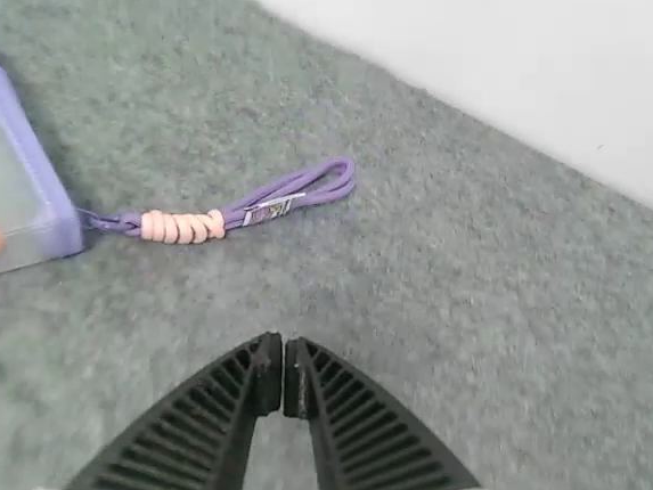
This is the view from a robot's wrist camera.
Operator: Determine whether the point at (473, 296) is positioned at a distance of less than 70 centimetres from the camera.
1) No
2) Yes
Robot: 2
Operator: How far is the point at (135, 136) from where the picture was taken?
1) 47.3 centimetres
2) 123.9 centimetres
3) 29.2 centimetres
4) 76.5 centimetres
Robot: 3
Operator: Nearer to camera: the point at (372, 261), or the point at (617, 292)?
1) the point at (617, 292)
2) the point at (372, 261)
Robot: 2
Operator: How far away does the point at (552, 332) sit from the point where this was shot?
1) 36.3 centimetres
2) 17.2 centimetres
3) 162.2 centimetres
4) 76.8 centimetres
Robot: 1
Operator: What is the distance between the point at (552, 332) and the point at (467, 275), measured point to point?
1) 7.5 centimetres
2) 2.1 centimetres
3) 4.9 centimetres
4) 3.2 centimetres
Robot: 1
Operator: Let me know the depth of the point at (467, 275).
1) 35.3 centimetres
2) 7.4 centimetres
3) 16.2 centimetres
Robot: 1
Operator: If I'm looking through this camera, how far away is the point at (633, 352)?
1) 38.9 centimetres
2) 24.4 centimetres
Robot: 1
